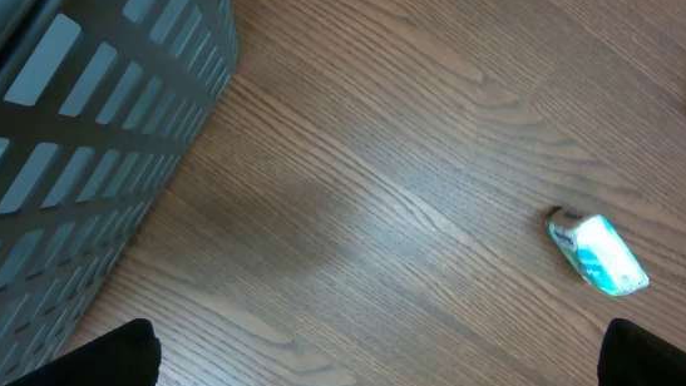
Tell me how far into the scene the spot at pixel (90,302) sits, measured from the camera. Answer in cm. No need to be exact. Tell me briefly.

The spot at pixel (90,302) lies at roughly 34 cm from the camera.

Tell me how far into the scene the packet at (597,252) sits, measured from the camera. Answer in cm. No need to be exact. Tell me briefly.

The packet at (597,252) lies at roughly 31 cm from the camera.

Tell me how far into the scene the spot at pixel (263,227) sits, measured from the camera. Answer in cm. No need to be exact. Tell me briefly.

The spot at pixel (263,227) lies at roughly 34 cm from the camera.

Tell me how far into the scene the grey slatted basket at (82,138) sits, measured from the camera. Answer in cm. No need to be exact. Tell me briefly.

The grey slatted basket at (82,138) lies at roughly 15 cm from the camera.

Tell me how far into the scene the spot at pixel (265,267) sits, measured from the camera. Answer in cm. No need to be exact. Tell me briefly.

The spot at pixel (265,267) lies at roughly 34 cm from the camera.

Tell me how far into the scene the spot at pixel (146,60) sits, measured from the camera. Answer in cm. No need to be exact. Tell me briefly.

The spot at pixel (146,60) lies at roughly 16 cm from the camera.

